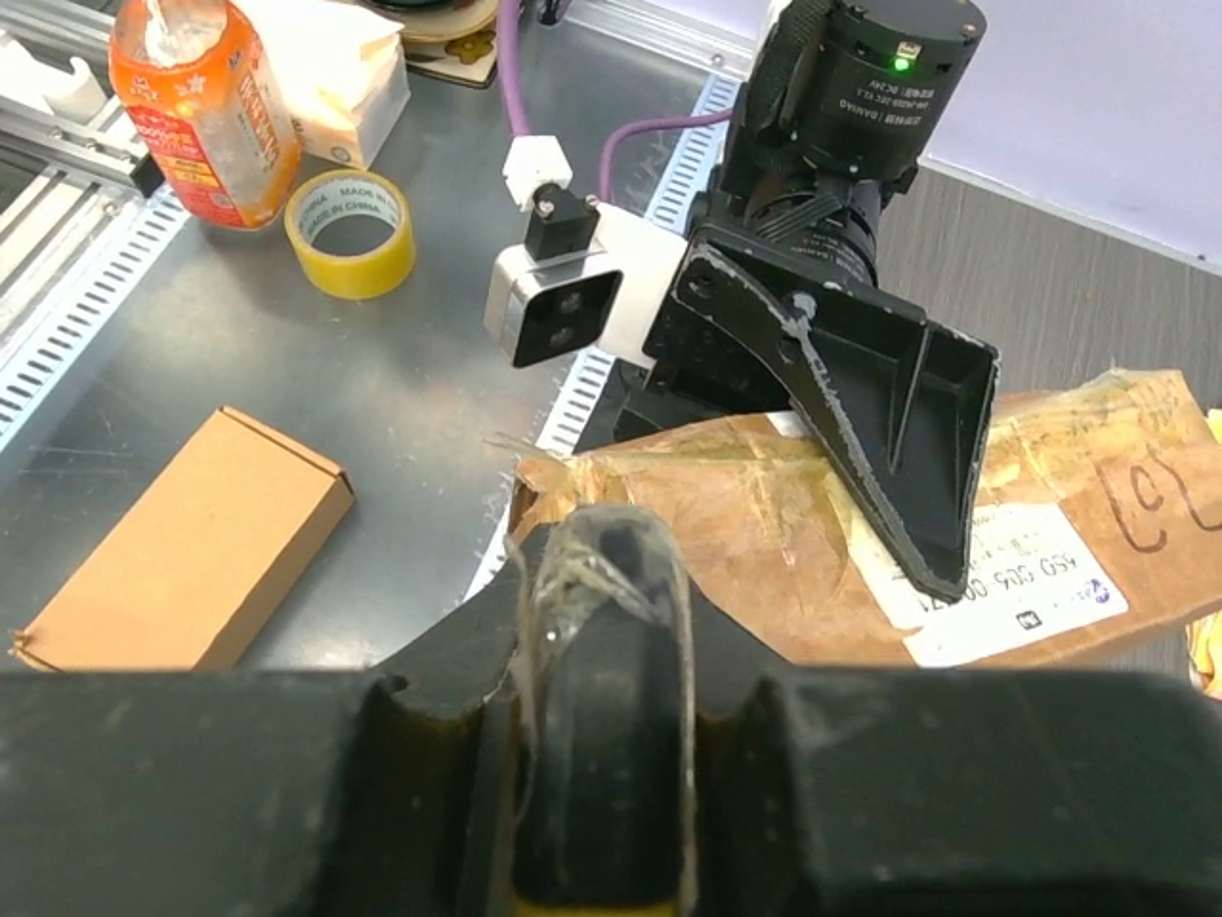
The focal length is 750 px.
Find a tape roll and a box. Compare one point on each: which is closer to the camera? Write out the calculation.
Tape roll: pixel (337, 195), depth ≈ 58.8 cm
Box: pixel (193, 572), depth ≈ 44.5 cm
Comparison: 44.5 < 58.8
Answer: box
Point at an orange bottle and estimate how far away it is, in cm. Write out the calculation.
Location: (193, 81)
Opposite edges: (146, 141), (270, 69)
Span in pixels = sqrt((270 - 146)^2 + (141 - 69)^2) = 143 px
Actual span ≈ 9.7 cm
Distance from the camera = focal length * actual span / span in pixels = 750 * 9.7 / 143 = 50.9 cm
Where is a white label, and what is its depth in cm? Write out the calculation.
Location: (1037, 583)
Opposite edges: (975, 512), (1003, 651)
Span in pixels = sqrt((1003 - 975)^2 + (651 - 512)^2) = 142 px
Actual span ≈ 4.0 cm
Distance from the camera = focal length * actual span / span in pixels = 750 * 4.0 / 142 = 21.1 cm
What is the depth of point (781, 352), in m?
0.22
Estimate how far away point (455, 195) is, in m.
0.64
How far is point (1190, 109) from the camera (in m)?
0.65
